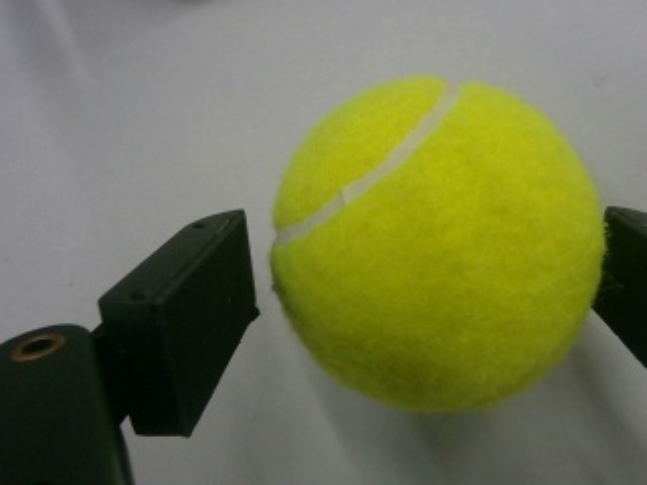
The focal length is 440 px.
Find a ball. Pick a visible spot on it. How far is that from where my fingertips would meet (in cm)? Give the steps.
Where the fingertips would meet: pixel (426, 267), depth ≈ 11.2 cm
Ball: pixel (437, 249), depth ≈ 6.9 cm
Ahead = object depth - fingertip depth = 6.9 - 11.2 = -4.3 cm
Right of the fingertips ≈ -0.2 cm
Down from the fingertips ≈ -0.5 cm
Total distance = sqrt(ahead^2 + right^2 + down^2) = sqrt((-4.3)^2 + (-0.2)^2 + (-0.5)^2) = 4.3 cm
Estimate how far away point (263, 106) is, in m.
0.159
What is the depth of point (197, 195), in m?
0.149
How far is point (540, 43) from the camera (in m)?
0.153
